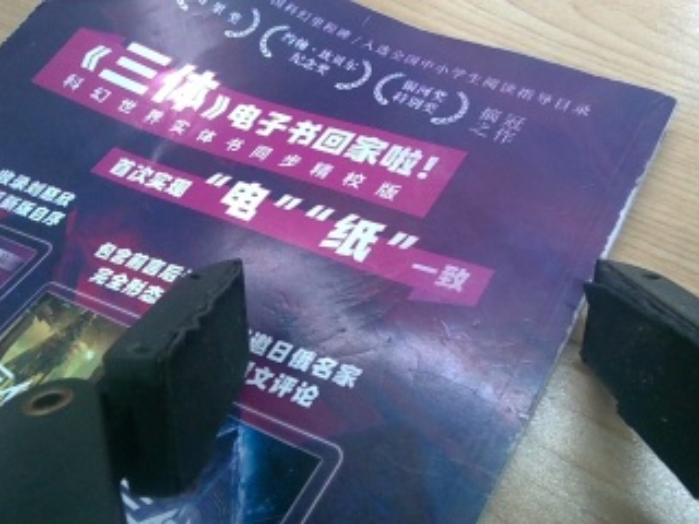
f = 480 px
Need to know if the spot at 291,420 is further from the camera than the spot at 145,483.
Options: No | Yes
Yes
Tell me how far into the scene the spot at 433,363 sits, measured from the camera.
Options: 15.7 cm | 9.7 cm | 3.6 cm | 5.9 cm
9.7 cm
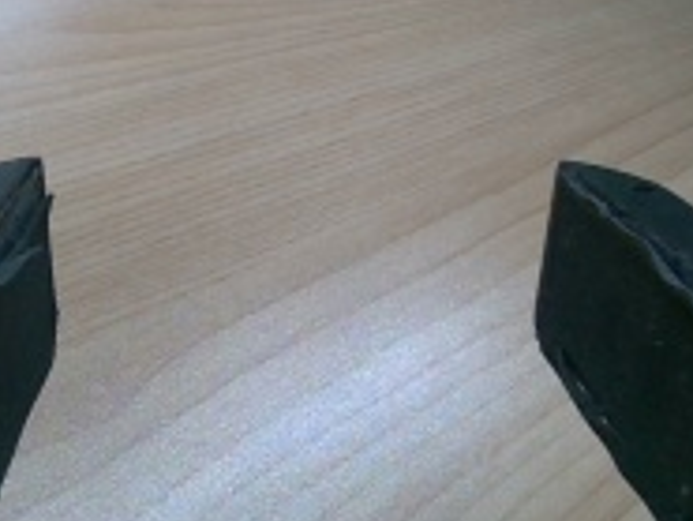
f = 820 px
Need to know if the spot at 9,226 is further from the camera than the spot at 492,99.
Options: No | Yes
No
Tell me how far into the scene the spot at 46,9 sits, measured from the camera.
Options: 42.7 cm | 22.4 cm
22.4 cm
